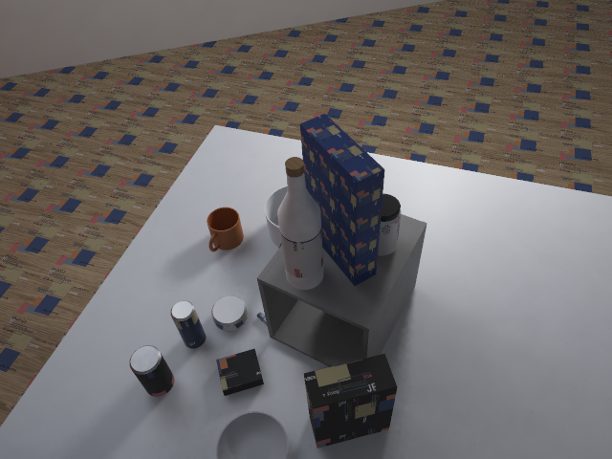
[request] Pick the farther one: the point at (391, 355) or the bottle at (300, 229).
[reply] The point at (391, 355)
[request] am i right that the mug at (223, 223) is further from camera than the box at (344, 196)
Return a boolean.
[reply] True
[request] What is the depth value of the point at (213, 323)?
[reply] 49.6 inches
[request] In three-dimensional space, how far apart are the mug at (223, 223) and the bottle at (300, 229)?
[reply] 24.1 inches
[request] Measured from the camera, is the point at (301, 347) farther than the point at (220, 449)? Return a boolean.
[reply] True
